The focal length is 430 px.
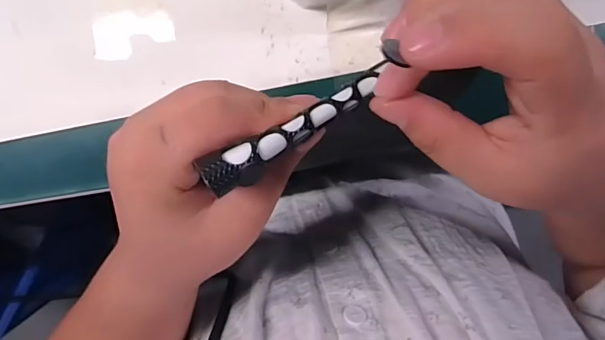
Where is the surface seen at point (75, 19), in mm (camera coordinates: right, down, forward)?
(-127, -85, 255)

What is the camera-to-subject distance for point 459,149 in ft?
0.486

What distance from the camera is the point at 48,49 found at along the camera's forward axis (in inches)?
10.08

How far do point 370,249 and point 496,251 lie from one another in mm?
84

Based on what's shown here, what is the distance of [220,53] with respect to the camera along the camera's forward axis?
0.845 feet

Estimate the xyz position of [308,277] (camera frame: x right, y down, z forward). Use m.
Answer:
(0.005, 0.068, 0.272)

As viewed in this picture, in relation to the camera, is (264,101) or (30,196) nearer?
(264,101)

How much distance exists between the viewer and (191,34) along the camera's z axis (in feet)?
0.844

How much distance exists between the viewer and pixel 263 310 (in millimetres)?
255

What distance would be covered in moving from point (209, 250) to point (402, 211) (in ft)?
0.574

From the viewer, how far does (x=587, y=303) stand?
25.3 centimetres

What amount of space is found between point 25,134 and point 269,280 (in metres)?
0.166

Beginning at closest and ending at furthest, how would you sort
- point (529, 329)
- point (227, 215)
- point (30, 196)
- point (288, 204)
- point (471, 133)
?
1. point (471, 133)
2. point (227, 215)
3. point (529, 329)
4. point (30, 196)
5. point (288, 204)

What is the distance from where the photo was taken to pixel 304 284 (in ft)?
0.863

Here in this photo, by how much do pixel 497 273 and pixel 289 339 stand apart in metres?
0.126

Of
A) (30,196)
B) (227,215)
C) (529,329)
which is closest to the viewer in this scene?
(227,215)

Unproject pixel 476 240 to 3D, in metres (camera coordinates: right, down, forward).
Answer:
(0.120, 0.049, 0.282)

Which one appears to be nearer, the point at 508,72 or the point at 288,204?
the point at 508,72

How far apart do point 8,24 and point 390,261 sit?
0.261m

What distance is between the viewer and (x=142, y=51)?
0.256 m

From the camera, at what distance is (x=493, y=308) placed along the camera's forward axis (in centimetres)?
21.2

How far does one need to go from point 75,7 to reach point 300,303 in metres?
0.210
